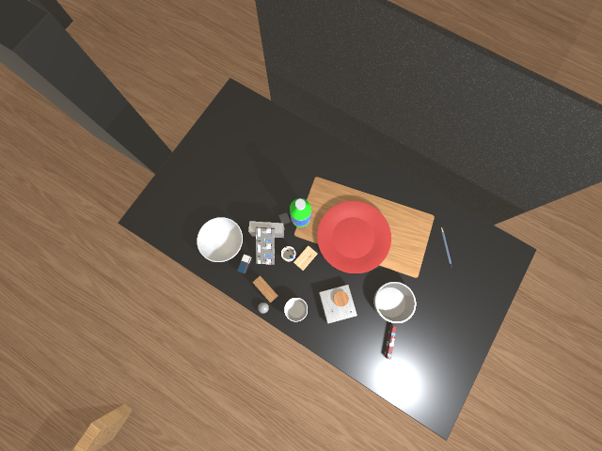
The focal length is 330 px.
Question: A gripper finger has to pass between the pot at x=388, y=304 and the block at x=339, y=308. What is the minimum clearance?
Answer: 5.9 cm.

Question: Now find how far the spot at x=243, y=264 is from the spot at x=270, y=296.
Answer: 13.4 cm.

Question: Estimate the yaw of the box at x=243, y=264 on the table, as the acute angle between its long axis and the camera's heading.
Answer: 22°.

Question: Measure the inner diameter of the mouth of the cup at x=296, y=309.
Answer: 6.8 cm.

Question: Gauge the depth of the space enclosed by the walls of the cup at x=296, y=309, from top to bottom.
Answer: 4.9 cm.

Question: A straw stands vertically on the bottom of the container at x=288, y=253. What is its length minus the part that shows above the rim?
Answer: 3.2 cm.

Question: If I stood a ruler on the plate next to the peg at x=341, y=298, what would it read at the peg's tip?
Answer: 1.3 cm.

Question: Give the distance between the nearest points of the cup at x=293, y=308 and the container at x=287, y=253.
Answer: 11.7 cm.

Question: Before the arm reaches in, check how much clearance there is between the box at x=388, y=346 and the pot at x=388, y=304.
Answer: 1.1 cm.

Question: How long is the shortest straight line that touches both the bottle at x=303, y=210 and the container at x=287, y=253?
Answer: 7.6 cm.

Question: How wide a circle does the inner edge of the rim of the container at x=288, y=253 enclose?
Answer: 3.8 cm.

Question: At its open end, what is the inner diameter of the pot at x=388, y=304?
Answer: 11.3 cm.

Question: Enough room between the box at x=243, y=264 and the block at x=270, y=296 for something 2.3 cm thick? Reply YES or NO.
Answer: YES.

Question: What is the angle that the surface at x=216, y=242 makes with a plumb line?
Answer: 89°.

